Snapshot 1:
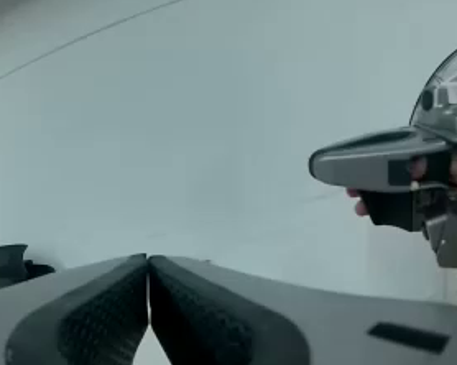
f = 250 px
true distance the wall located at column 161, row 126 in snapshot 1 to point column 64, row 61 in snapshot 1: 67.7 cm
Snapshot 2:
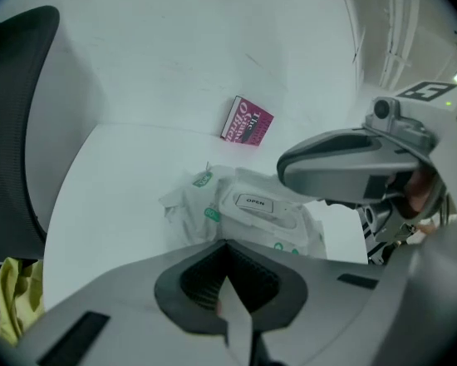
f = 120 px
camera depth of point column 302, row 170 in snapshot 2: 7.4 cm
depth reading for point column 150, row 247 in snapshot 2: 10.5 cm
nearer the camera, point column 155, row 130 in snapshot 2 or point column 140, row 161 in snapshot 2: Point column 140, row 161 in snapshot 2
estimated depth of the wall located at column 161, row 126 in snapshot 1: 106.3 cm
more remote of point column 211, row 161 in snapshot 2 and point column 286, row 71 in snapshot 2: Point column 286, row 71 in snapshot 2
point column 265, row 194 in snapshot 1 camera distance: 110.3 cm
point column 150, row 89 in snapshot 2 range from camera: 24.5 cm
